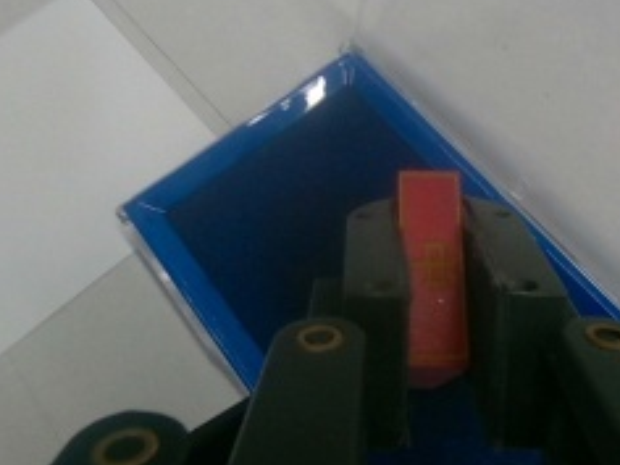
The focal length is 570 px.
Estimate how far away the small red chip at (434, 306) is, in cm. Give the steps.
Actual span ≈ 3.8 cm
Endpoints: (429, 171), (437, 383)
Span in pixels = √((437 − 429)² + (383 − 171)²) = 212 px
Distance from the camera = focal length × actual span / span in pixels = 570 × 3.8 / 212 = 10.2 cm
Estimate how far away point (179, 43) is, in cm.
20.1
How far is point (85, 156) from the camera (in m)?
0.185
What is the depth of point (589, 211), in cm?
16.9
